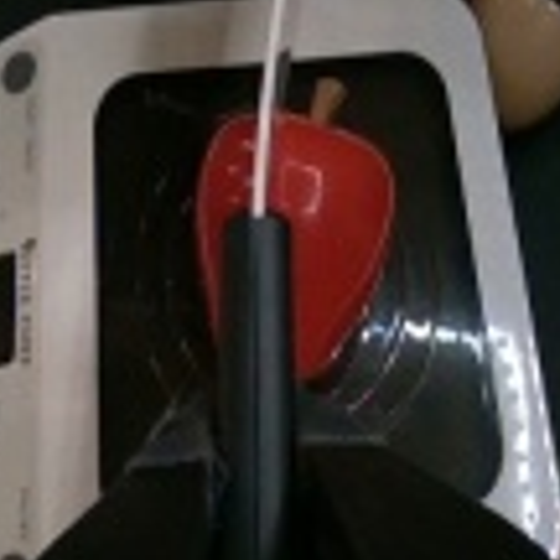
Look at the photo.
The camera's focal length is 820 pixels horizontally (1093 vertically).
> Report the depth value at the point at (x=547, y=184). Use inches.
12.3
> How far does the camera sit from the point at (x=505, y=396)? Use inches.
9.7
> What is the depth separation between the point at (x=272, y=318) and the point at (x=505, y=484), the farther of the two? Use inches.
4.7
> Estimate the camera's range to the point at (x=152, y=256). Use inches.
10.1
> Compute the depth of the point at (x=70, y=38) in camera coordinates. Use inches.
11.0
> Give me the range from the camera to the point at (x=438, y=28). Use inches.
11.5
> Find the real distance, not the image one, between the point at (x=70, y=38) and the point at (x=547, y=184). Use inches.
7.0
